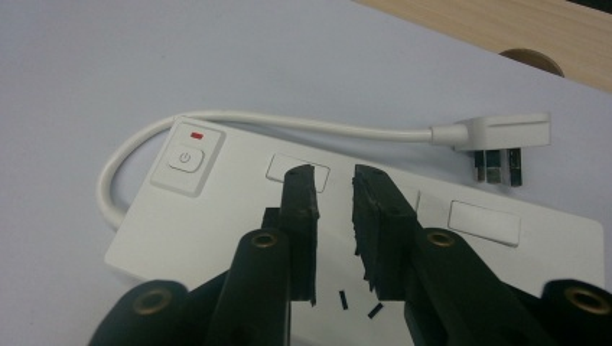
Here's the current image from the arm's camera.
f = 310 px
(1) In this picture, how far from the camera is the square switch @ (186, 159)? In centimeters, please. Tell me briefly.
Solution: 16.3 centimetres from the camera.
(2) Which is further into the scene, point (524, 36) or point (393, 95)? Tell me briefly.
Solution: Point (524, 36), by depth.
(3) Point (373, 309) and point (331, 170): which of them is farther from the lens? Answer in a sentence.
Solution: Point (331, 170) is the farther one.
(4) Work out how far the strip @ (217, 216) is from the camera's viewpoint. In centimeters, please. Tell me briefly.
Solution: About 15.1 centimetres.
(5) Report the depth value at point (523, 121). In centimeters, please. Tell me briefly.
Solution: Looks like 14.3 centimetres.
